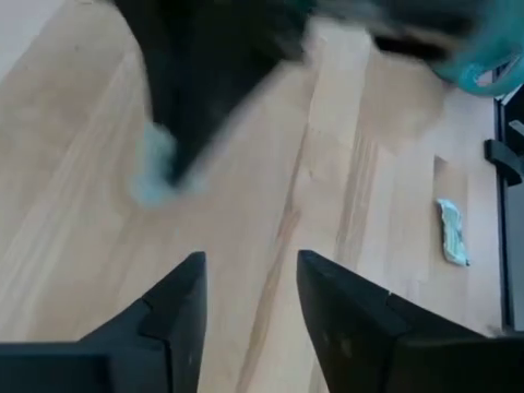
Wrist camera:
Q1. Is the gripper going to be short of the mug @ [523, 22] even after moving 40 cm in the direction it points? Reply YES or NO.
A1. NO

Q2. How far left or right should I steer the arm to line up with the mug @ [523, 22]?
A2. right by 0.253 m

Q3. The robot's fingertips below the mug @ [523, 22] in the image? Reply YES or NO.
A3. YES

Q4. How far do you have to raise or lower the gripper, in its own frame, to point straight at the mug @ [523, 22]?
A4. up by 0.096 m

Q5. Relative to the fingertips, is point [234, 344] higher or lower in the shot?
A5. lower

